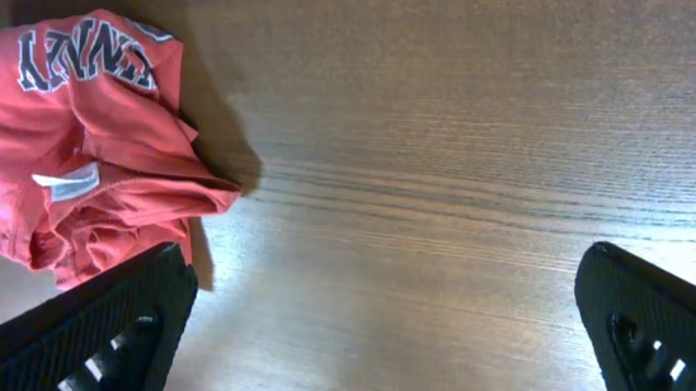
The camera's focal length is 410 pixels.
Side of the white label with respect to the end effector: left or right? left
The distance from the gripper fingertips to the red cloth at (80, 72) is what? Round it. 12 in
How much more must the gripper move forward for its fingers to be level with the white label? Round it. 8 in
